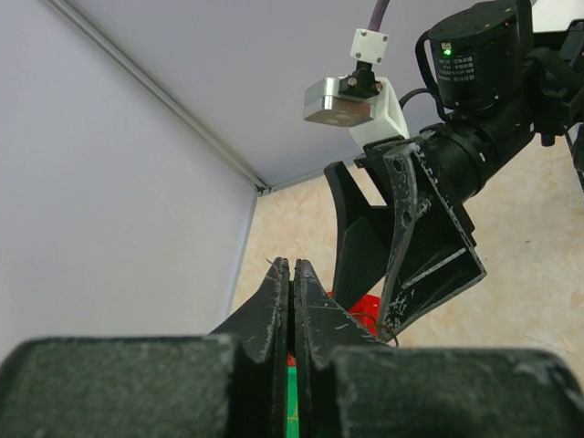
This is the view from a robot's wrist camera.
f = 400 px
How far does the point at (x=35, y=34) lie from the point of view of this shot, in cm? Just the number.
72.4
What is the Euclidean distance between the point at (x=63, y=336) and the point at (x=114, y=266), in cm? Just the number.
14.9
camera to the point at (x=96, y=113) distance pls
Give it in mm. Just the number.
788
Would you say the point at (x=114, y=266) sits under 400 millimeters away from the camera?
nope
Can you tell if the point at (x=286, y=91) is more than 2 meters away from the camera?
nope
